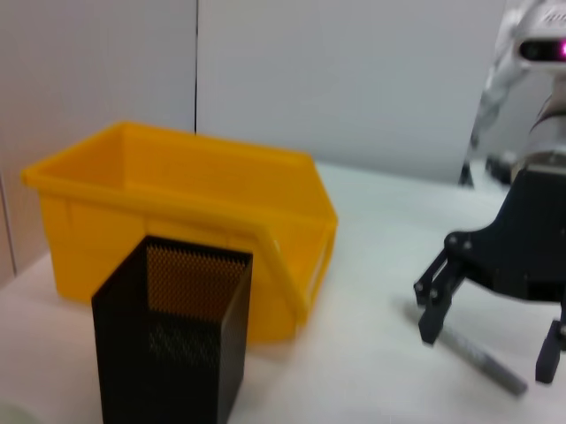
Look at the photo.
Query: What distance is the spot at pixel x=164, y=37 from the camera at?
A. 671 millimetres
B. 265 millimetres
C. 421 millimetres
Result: A
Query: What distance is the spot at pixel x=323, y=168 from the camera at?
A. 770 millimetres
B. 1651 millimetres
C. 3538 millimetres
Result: A
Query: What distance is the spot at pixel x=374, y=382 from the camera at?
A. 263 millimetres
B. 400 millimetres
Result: B
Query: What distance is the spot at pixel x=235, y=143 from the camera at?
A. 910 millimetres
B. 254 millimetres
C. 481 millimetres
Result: C
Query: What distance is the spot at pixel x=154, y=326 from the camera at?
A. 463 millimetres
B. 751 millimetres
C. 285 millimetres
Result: C
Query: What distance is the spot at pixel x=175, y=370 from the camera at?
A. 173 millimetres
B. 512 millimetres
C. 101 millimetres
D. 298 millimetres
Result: D
